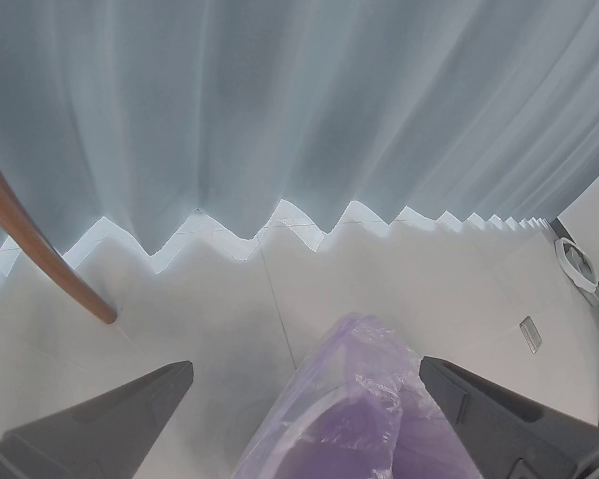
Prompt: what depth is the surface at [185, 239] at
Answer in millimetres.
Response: Roughly 476 mm from the viewpoint.

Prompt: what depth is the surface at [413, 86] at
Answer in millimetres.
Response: Roughly 306 mm from the viewpoint.

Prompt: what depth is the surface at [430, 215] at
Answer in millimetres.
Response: Roughly 727 mm from the viewpoint.

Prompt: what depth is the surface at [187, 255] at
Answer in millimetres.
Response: Roughly 456 mm from the viewpoint.

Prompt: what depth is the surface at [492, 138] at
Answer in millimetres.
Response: Roughly 487 mm from the viewpoint.

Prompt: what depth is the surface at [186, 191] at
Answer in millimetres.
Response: Roughly 407 mm from the viewpoint.

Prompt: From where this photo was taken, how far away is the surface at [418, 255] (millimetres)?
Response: It's 664 mm away.

